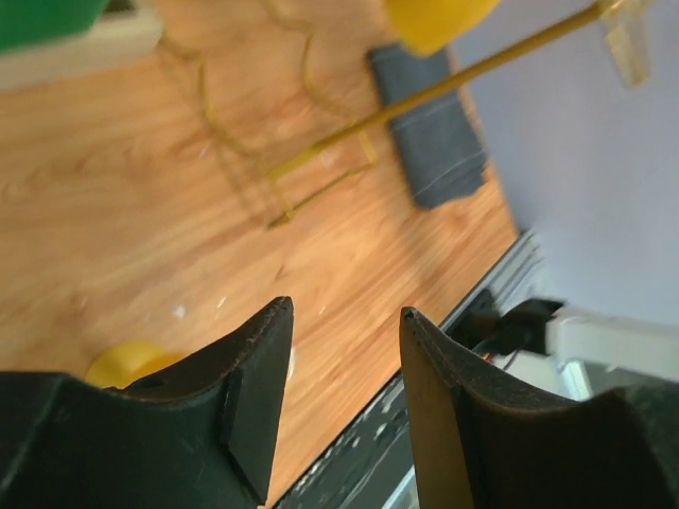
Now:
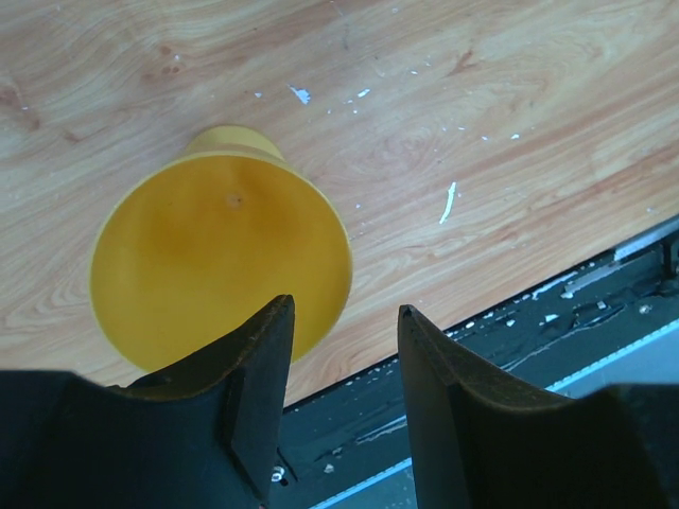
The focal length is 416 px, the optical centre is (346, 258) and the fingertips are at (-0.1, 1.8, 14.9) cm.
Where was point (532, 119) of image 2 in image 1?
[329, 298]
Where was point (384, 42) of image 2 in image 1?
[229, 270]
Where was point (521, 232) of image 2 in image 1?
[343, 372]
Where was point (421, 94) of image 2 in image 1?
[258, 297]
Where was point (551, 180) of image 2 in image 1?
[351, 332]
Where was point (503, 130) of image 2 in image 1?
[314, 308]
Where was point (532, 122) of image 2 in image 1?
[329, 300]
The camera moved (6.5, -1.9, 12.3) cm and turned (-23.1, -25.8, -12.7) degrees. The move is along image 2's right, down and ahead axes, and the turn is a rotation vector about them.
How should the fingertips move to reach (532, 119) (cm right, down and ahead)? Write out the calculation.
Same point in image 1: (329, 298)
Lens distortion: small, but the shift is too small to rely on once the turn is undone
Estimated depth: about 31.6 cm
Right of the camera: about 14.3 cm
Down from the camera: about -10.7 cm
Offset = (right, down, depth) - fingertips = (14.3, -10.7, 31.6) - (-0.1, 1.8, 14.9) = (14.4, -12.5, 16.7) cm
Between the fingers? no
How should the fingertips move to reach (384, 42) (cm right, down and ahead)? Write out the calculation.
Same point in image 1: (229, 270)
Lens distortion: small
Without the rotation = (229, 270) rotated by (23.1, 25.8, 12.7) degrees = (440, 88)
Shift in x = 440 - 384 = 56 px
Pixels from centre = 440 - 346 = 94 px
Depth = (focal length * move right - pixels from centre * move ahead) / shift = (416 * 6.5 - 94 * 12.3) / 56 = (2704 - 1156.2) / 56 = 1547.8 / 56 = 27.6 cm
Right of the camera: about 2.6 cm
Down from the camera: about -14.5 cm
Offset = (right, down, depth) - fingertips = (2.6, -14.5, 27.6) - (-0.1, 1.8, 14.9) = (2.7, -16.3, 12.7) cm
Between the fingers? no
